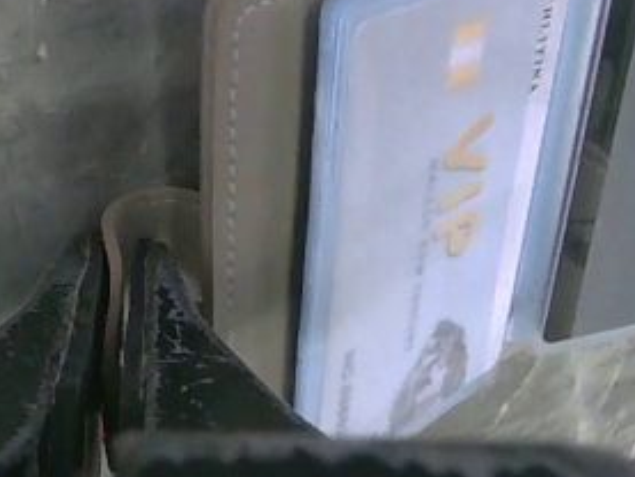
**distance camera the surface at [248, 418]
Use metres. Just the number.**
0.084

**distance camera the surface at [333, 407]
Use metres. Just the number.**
0.158

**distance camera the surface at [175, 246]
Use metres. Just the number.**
0.148

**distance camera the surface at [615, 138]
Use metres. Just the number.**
0.181

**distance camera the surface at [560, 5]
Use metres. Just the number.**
0.159

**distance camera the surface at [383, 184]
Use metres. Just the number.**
0.142

